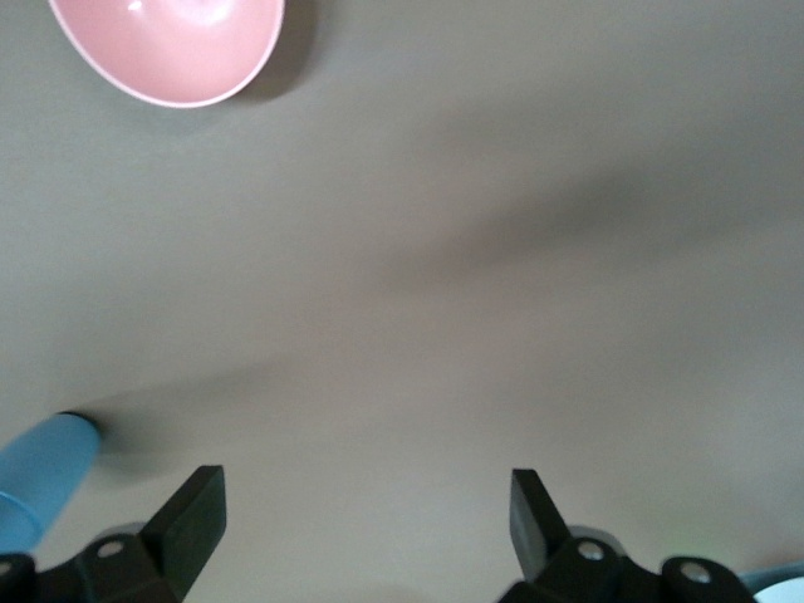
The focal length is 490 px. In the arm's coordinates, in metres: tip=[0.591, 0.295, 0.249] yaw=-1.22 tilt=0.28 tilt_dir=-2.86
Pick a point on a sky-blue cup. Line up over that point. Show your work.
Sky-blue cup: pixel (45, 464)
Going straight down, the gripper lands at: (394, 258)
Gap right in the picture ≈ -0.293 m
Gap up in the picture ≈ -0.157 m
Picture right, in the arm's axes = (cos(yaw), sin(yaw)) = (cos(-1.22), sin(-1.22)) = (0.344, -0.939)
Picture up, in the arm's axes = (-sin(yaw), cos(yaw)) = (0.939, 0.344)
Move = gap right * picture right + gap up * picture up = -0.293 * (0.344, -0.939) + (-0.157) * (0.939, 0.344) = (-0.248, 0.221) m
New position = tip + move = (0.591, 0.295) + (-0.248, 0.221) = (0.343, 0.516) m
Length of the move = sqrt((-0.248)^2 + 0.221^2) = 0.332 m
Lined up already (within 0.02 m)? 0.332 >= 0.02, so no
